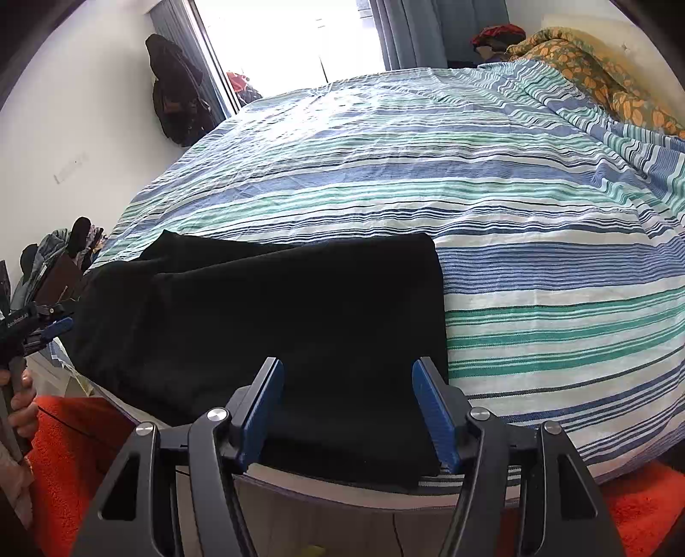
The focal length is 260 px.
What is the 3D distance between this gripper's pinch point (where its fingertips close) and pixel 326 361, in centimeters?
3.9

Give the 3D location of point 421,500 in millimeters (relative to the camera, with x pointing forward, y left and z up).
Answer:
(112, -43, -118)

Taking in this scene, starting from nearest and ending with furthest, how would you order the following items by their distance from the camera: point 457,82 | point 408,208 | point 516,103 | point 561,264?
point 561,264, point 408,208, point 516,103, point 457,82

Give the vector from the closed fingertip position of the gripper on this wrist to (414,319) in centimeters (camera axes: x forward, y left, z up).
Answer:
(4.0, -4.3, 1.9)

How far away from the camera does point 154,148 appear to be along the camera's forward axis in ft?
5.495

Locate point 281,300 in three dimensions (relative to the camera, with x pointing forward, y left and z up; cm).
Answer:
(19.6, 4.9, -0.5)

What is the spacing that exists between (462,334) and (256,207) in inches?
12.80

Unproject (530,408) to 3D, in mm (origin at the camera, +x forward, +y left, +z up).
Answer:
(120, -111, -69)

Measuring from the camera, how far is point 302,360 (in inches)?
6.66

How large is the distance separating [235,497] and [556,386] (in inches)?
6.96

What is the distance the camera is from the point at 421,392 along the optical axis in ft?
0.328

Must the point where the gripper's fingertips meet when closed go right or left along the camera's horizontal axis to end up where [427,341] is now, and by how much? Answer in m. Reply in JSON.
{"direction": "right", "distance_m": 0.050}

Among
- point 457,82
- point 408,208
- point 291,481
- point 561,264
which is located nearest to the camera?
point 291,481

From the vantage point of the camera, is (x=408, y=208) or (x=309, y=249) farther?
(x=408, y=208)

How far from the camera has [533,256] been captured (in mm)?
183

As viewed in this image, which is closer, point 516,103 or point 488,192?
point 488,192

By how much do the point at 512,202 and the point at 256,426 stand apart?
30.5cm

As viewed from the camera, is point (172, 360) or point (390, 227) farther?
point (390, 227)

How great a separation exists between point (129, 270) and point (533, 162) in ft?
2.063

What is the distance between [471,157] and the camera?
1.103 feet

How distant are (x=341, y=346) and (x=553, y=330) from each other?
15.1 centimetres

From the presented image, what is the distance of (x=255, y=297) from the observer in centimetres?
20.2

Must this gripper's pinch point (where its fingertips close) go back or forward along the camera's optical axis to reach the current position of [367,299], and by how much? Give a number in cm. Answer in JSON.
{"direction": "forward", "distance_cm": 5.3}

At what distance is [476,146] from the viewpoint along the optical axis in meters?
0.358

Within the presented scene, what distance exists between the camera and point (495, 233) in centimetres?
21.1

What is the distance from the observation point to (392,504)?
0.379 feet

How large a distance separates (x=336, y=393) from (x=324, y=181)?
1.021 feet
